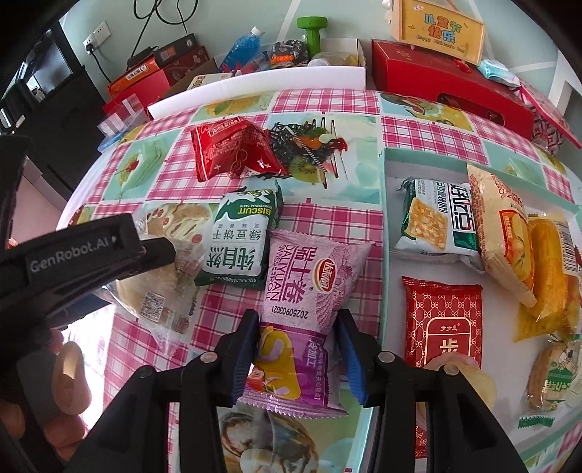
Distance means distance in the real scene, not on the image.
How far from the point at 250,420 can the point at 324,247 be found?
0.115 metres

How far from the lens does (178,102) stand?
11.52 inches

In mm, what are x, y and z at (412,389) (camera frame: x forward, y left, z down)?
(57, -39, 44)

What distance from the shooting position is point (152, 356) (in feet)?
0.440

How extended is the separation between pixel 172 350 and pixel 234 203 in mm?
115

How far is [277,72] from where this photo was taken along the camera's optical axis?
0.243 metres

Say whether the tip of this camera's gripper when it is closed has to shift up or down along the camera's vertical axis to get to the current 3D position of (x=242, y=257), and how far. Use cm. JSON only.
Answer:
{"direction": "up", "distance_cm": 3.6}

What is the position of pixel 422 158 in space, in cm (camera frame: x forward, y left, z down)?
(14.3, -10.0, -7.8)

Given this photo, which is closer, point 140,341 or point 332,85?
point 140,341

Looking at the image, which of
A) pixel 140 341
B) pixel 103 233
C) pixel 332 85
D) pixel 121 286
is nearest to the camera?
pixel 103 233

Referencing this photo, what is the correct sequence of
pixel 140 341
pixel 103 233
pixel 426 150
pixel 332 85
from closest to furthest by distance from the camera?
pixel 103 233 < pixel 140 341 < pixel 426 150 < pixel 332 85

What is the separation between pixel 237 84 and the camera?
262 mm

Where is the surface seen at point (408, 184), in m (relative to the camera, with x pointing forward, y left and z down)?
(0.138, -0.080, -0.051)

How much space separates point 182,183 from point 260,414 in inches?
8.69

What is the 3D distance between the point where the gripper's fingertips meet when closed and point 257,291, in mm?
34

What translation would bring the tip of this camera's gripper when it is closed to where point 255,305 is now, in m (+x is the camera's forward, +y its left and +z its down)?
(0.013, 0.027, -0.004)

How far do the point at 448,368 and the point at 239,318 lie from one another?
12.2cm

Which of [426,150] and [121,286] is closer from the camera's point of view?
[121,286]

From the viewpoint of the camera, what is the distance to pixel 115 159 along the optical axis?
26.3cm

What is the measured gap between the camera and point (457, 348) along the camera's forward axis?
0.097 metres

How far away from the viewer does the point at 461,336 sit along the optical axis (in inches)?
3.88

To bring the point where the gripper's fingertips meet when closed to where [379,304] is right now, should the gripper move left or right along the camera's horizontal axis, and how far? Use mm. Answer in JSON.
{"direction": "right", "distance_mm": 52}

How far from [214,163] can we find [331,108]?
149 mm

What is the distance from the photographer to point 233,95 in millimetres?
277

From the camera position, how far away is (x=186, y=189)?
202 mm

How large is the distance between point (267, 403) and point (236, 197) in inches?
5.11

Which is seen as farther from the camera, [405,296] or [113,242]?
[405,296]
